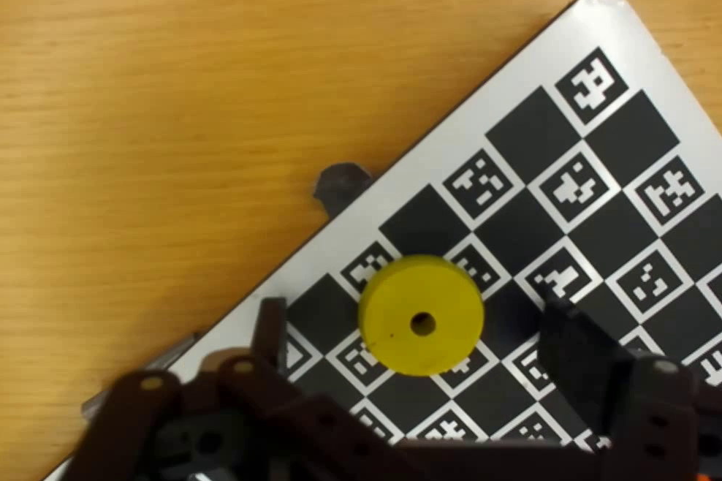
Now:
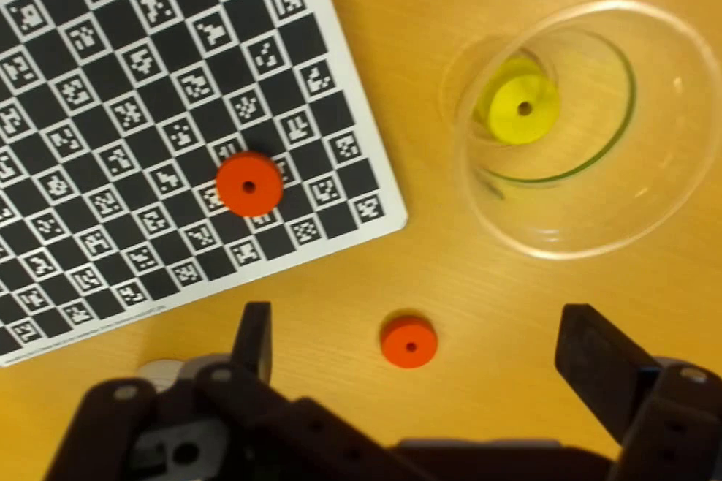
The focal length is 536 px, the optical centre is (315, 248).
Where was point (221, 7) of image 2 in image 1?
[564, 242]
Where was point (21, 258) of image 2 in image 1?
out of view
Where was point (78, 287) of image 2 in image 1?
out of view
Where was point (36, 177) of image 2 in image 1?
out of view
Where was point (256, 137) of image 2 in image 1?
hidden
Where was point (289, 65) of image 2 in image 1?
[686, 284]
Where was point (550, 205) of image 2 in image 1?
out of view
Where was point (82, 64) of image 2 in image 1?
[366, 393]
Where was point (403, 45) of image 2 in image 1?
out of view
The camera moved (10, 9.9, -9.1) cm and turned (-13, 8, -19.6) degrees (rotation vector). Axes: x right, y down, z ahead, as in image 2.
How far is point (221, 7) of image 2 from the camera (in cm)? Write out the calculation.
In image 1: (564, 242)
Lens distortion: small
Without the rotation = (564, 242) rotated by (13, -8, 19.6) degrees = (490, 193)
Shift in x = 490 - 221 = 269 px
Pixels from centre = 490 - 315 = 175 px
Depth = (focal length × move right - pixels from centre × move ahead) / shift = (536 × 10 - 175 × (-9.1)) / 269 = (5360 - (-1592.5)) / 269 = 6952.5 / 269 = 25.8 cm
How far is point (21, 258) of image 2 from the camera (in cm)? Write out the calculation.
In image 1: out of view, so can't triangulate
Depth ≈ 32.8 cm
